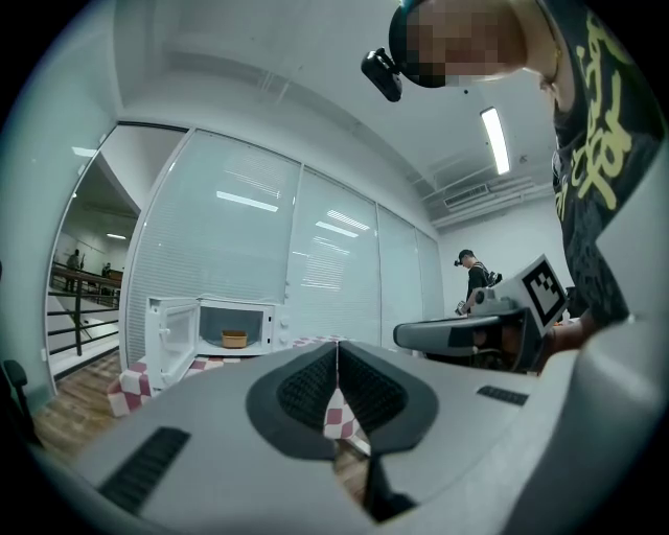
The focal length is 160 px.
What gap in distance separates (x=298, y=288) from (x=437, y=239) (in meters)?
3.21

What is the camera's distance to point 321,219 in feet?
4.64

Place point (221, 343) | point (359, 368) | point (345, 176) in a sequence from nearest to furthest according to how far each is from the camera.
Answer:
point (359, 368) < point (221, 343) < point (345, 176)

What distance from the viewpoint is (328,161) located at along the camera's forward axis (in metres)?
1.60

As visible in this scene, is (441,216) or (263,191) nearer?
(263,191)

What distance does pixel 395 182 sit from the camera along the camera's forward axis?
2410 mm

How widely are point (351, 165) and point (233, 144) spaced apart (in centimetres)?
137.5

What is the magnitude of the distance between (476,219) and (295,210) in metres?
3.70

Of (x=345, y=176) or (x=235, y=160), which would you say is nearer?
(x=235, y=160)

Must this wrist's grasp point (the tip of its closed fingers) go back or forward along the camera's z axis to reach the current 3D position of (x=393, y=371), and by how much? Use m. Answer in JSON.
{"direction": "back", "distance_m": 0.043}

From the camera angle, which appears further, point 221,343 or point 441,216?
point 441,216

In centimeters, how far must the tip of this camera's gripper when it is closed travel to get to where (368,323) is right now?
153.8

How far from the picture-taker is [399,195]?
239.0 cm

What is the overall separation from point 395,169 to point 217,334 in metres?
3.32

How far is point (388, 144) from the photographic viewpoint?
2.10 metres

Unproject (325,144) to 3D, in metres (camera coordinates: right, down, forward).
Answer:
(-0.123, -1.476, 1.633)

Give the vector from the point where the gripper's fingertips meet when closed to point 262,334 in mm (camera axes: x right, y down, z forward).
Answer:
(-332, 253, 523)

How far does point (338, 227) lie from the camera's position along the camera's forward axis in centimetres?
151.3

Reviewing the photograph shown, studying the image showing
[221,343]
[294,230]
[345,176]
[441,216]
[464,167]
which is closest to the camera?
[221,343]

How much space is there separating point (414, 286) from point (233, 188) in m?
2.40

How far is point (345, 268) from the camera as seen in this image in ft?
4.83

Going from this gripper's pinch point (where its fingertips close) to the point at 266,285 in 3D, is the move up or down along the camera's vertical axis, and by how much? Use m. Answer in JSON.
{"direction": "down", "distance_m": 0.083}

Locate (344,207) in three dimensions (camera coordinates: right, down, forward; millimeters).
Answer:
(92, -627, 1617)

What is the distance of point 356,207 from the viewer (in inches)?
68.09

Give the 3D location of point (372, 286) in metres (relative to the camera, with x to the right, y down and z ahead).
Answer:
(0.392, 0.221, 1.640)

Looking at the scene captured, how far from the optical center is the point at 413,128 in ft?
5.81

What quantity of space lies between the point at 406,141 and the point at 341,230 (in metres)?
2.01
